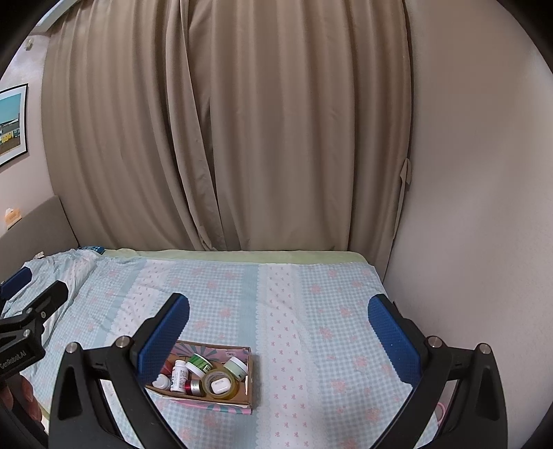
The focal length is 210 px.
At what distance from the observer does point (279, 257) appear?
95.4 cm

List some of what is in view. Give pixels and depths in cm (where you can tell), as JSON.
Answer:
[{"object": "wall", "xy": [477, 207]}, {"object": "box", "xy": [250, 380], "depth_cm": 41.5}]

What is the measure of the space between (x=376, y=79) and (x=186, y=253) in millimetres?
1168

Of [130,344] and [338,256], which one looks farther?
[338,256]

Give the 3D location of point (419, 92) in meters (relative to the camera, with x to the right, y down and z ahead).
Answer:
(0.586, -0.581, 0.583)

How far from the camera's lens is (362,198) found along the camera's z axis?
3.012 ft

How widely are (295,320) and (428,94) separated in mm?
994

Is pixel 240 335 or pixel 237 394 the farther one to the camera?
pixel 240 335

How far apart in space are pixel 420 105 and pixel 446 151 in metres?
0.252

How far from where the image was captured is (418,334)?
6.8 cm

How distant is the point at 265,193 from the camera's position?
88.8 cm

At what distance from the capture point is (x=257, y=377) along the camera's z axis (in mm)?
495

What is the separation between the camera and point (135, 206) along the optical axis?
35.11 inches

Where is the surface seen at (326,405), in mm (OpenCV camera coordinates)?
(126, 454, 410)

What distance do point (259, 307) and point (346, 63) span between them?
3.188 ft

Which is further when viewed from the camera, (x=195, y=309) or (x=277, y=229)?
(x=277, y=229)

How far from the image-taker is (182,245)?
3.389ft

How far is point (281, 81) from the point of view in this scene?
65.4 cm
